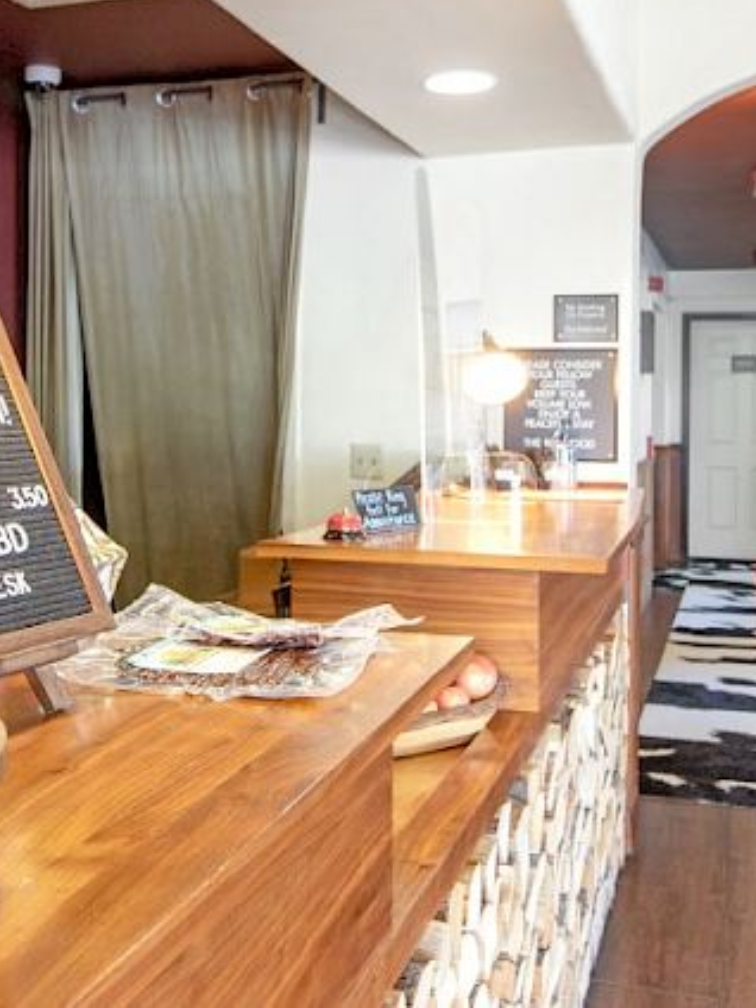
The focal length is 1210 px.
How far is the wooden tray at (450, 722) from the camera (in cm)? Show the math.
Edges: (393, 745), (498, 708)
True size ≈ 17.1 cm
Apparent size = √((498 − 393)² + (745 − 708)²) = 111 px
Distance from the camera = focal length × true size / apparent size = 1210 × 17.1 / 111 = 186.4 cm
